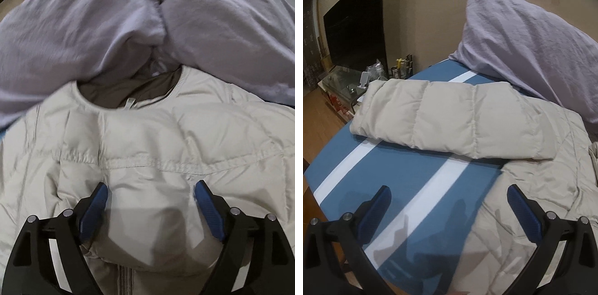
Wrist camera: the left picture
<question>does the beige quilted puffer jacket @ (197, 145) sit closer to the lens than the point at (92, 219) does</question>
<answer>No</answer>
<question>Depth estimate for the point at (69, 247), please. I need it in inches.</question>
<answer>1.8</answer>
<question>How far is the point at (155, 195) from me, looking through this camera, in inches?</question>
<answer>4.2</answer>
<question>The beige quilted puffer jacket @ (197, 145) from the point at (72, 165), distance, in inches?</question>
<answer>4.8</answer>
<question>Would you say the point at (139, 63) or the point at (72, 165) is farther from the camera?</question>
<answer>point at (139, 63)</answer>
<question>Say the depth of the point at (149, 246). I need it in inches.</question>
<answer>3.3</answer>
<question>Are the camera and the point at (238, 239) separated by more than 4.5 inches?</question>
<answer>No</answer>
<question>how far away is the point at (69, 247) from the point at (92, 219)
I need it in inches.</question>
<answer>1.3</answer>
